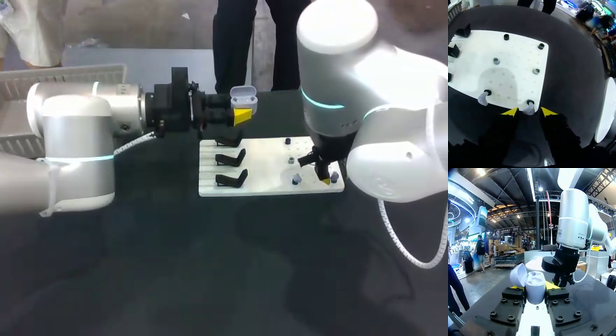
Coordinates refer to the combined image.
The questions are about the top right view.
Prompt: depth from camera for the surface at (x=478, y=75)
(A) 2.1 inches (B) 9.7 inches (C) 4.5 inches
Response: (C) 4.5 inches

Prompt: Can you tell how far the earbud @ (x=529, y=109) is from the camera?
(A) 4.0 inches (B) 2.1 inches
Response: (A) 4.0 inches

Prompt: Please compare the surface at (x=495, y=99) and the surface at (x=579, y=30) and say which is nearer to the camera.
(A) the surface at (x=579, y=30) (B) the surface at (x=495, y=99)
Response: (B) the surface at (x=495, y=99)

